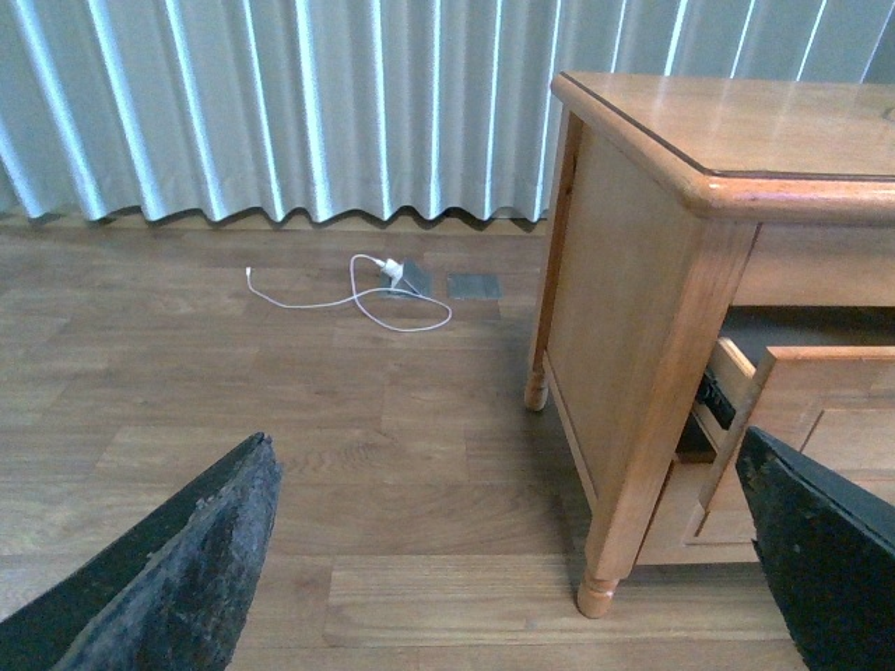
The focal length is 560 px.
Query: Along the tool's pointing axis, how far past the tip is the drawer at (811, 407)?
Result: approx. 19.4cm
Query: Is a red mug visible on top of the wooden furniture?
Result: No, it is not.
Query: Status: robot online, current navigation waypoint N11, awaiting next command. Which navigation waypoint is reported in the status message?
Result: The reported navigation waypoint is N11.
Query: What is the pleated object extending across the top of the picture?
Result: A grey curtain
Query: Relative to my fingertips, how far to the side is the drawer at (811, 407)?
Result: right 21.5cm
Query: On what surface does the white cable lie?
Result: On the wooden floor
